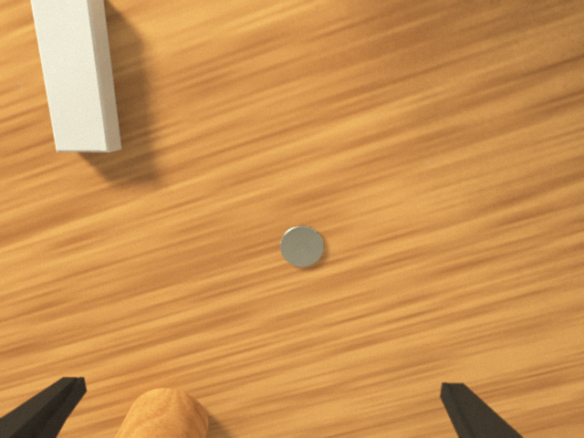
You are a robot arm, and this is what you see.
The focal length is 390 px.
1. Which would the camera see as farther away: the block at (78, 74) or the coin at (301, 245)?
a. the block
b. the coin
b
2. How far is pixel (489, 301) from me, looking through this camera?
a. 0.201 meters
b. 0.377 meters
a
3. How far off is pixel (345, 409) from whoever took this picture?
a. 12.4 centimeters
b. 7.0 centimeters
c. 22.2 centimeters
c
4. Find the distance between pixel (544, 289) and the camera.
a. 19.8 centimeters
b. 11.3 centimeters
a
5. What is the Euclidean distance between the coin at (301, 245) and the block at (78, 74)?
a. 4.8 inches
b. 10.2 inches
a
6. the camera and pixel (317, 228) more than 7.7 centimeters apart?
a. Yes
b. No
a
